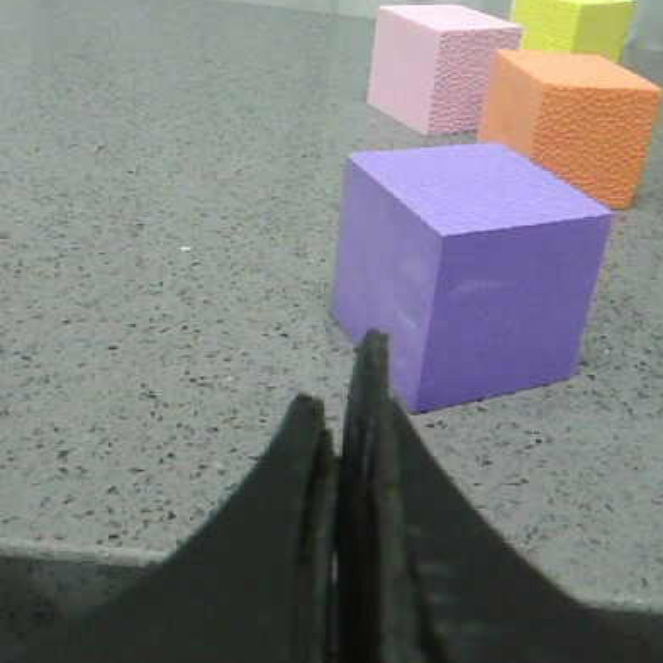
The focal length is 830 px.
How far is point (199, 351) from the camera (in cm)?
25.9
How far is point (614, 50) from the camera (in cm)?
61.3
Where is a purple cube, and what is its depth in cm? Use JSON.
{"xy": [472, 251], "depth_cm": 22.3}
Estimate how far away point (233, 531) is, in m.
0.081
